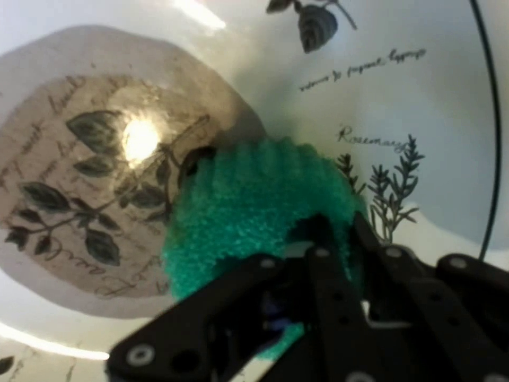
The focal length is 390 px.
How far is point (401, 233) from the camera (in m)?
0.174
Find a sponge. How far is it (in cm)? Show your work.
Position in the image: (267, 184)
Edge pixels: (167, 232), (350, 186)
Apparent span = √((350 − 167)² + (232 − 186)²) = 189 px
Real span ≈ 7.8 cm
Depth = focal length × real span / apparent span = 390 × 7.8 / 189 = 16.1 cm
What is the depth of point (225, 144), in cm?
17.7
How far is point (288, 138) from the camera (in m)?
0.176
